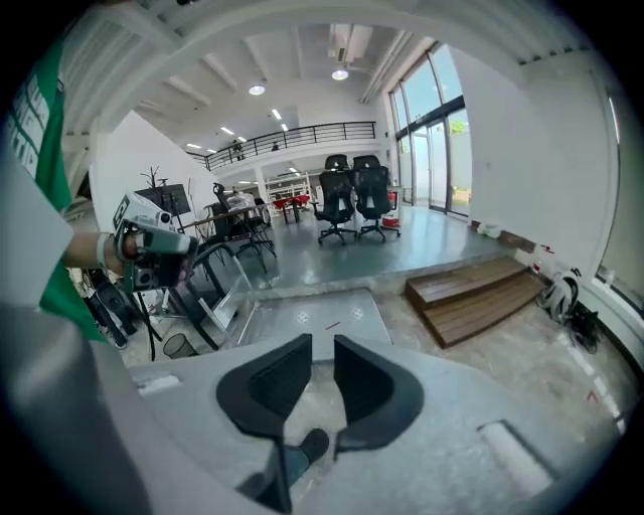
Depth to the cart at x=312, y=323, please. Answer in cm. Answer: ~109 cm
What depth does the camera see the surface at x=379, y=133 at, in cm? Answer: ~499 cm
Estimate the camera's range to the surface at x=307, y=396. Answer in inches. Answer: ~29 in
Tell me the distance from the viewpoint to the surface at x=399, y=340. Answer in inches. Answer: ~40 in
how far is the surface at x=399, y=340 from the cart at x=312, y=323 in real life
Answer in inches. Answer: ~27 in
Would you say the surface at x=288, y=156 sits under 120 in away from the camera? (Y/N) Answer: N
